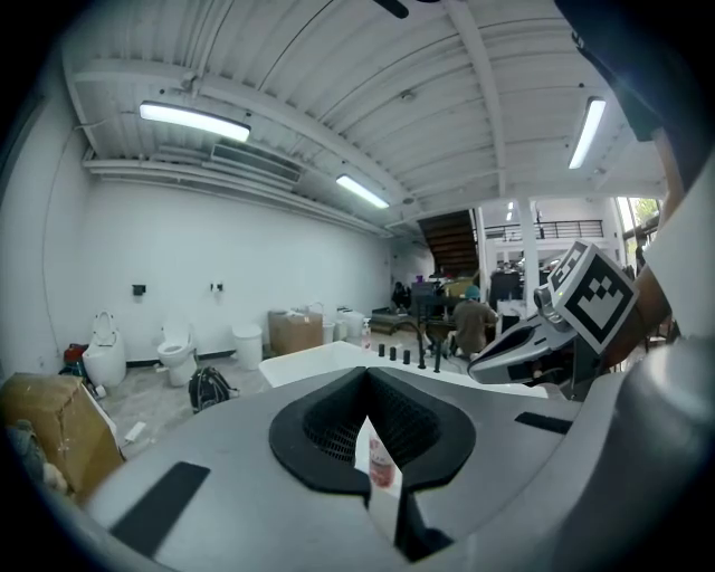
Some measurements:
Could you estimate how far the spot at (366, 278) is from the camera? In m, please. Return JSON.
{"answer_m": 4.4}

How much distance separates the camera from the spot at (374, 179)? In m, please. Return JSON.
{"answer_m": 2.5}

Roughly how much farther back than the spot at (411, 174) is the spot at (283, 267)? In m, please. Return JSON.
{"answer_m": 0.4}

